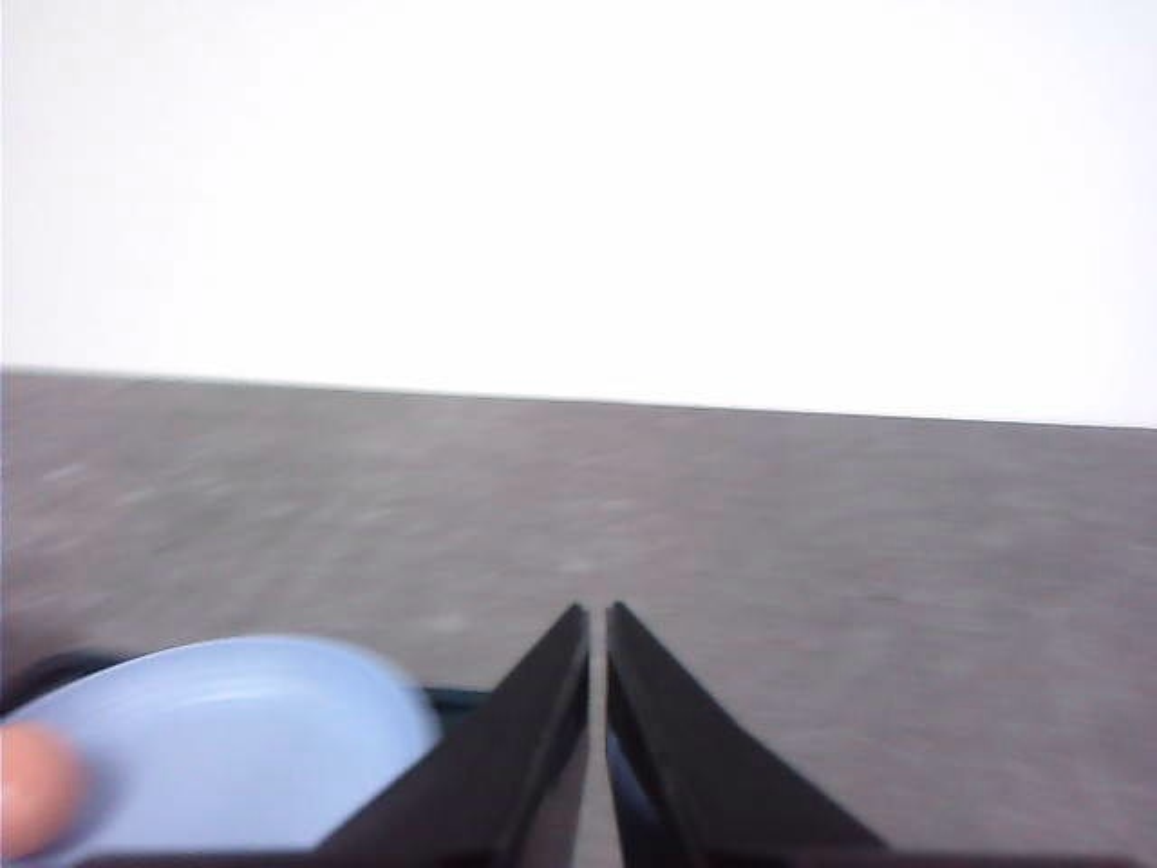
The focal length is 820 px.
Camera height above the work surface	0.29 m.
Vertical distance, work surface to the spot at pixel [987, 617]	0.00 m.
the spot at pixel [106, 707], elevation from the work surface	0.02 m.
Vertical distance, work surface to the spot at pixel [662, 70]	0.28 m.
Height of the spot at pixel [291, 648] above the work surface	0.03 m.
